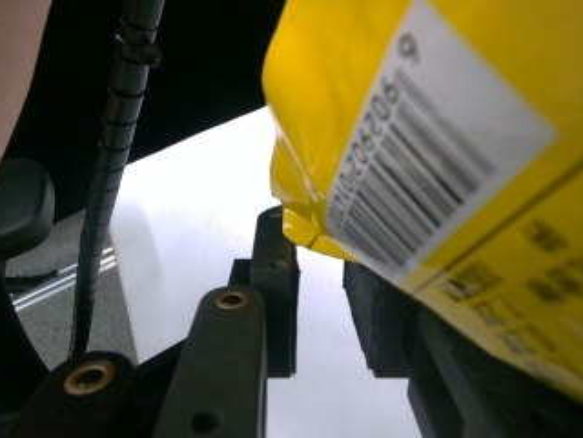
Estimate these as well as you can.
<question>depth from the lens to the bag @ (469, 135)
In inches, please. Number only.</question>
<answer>1.7</answer>
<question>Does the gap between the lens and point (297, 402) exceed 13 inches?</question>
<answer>No</answer>
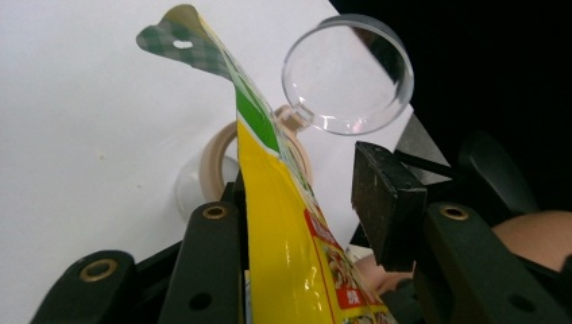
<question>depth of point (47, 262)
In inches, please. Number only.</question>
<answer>7.7</answer>
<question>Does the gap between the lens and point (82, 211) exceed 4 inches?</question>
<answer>Yes</answer>
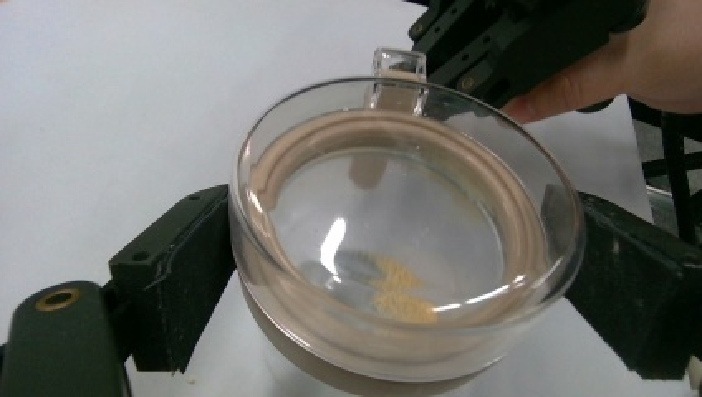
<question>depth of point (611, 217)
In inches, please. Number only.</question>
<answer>3.2</answer>
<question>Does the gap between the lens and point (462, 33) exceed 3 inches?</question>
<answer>Yes</answer>
